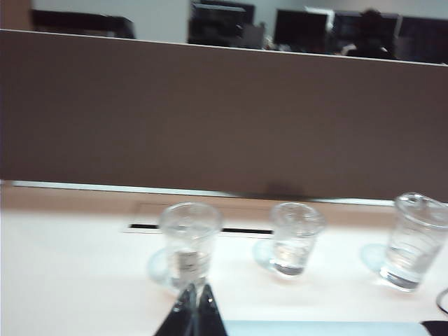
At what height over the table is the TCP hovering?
12.7 inches
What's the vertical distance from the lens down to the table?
15.7 inches
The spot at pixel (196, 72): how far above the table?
11.6 inches
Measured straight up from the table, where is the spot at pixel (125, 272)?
0.0 inches
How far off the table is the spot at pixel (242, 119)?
8.0 inches
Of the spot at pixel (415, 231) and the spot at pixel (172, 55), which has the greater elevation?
the spot at pixel (172, 55)
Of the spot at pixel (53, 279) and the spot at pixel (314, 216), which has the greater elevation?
the spot at pixel (314, 216)
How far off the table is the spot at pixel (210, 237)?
4.4 inches
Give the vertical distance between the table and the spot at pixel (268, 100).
9.8 inches
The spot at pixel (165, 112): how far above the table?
8.2 inches
